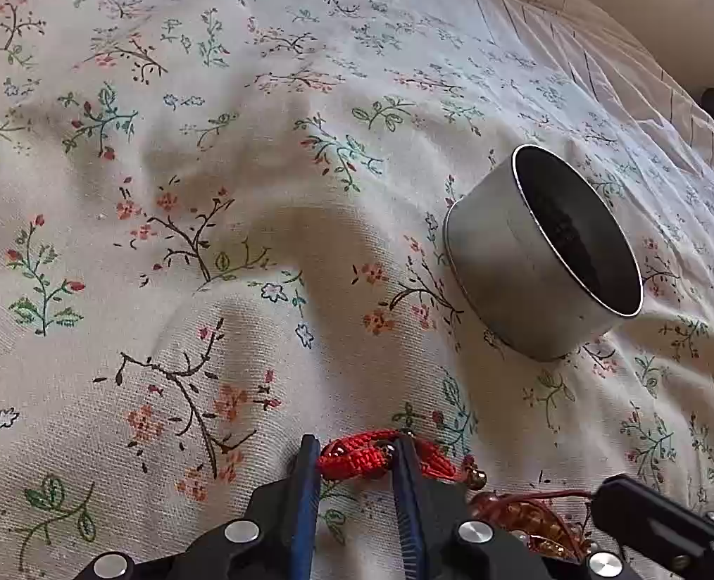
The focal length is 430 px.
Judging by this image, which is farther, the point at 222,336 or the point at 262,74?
the point at 262,74

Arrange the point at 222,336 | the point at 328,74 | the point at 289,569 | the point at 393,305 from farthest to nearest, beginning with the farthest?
the point at 328,74, the point at 393,305, the point at 222,336, the point at 289,569

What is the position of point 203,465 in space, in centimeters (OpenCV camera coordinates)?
(-4.2, 4.7, 10.6)

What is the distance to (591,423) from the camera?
17.6 cm

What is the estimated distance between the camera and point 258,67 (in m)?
0.252

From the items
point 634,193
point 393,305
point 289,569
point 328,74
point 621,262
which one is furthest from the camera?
point 634,193

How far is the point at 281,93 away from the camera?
0.209 meters

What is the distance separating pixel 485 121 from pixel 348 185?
5.59 inches

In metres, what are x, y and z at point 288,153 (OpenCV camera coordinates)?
(-0.030, -0.061, 0.183)

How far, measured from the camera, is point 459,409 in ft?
0.479

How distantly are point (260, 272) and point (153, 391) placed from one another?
2.57 inches

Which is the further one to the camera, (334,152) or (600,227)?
(600,227)

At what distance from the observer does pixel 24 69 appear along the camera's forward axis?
0.564ft

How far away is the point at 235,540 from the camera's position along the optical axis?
71mm

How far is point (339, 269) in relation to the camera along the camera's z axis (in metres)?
0.160

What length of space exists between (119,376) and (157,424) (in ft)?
0.058

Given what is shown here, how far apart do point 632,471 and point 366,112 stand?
9.04 inches

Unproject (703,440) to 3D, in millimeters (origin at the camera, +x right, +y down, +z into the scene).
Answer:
(224, 88, 200)

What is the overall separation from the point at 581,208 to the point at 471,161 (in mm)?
70

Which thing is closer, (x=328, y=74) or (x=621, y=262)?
(x=621, y=262)

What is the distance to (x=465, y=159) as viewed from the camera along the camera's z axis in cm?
24.2

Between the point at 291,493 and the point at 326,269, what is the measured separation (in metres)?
0.090

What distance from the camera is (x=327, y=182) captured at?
0.561 feet
